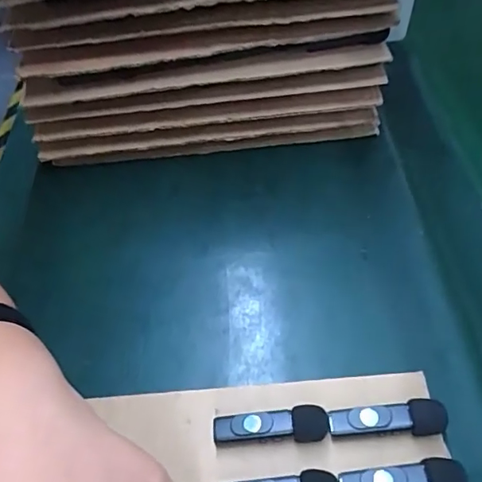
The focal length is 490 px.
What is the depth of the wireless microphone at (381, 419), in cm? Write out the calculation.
Edges: (329, 425), (447, 414)
Physical size across the line of sight ≈ 6.7 cm
Size in the image = sqrt((447 - 329)^2 + (425 - 414)^2) = 119 px
Depth = focal length * physical size / size in the image = 490 * 6.7 / 119 = 27.6 cm
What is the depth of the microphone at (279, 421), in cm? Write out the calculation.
Edges: (213, 424), (329, 424)
Physical size across the line of sight ≈ 6.7 cm
Size in the image = 329 - 213 = 116 px
Depth = focal length * physical size / size in the image = 490 * 6.7 / 116 = 28.3 cm
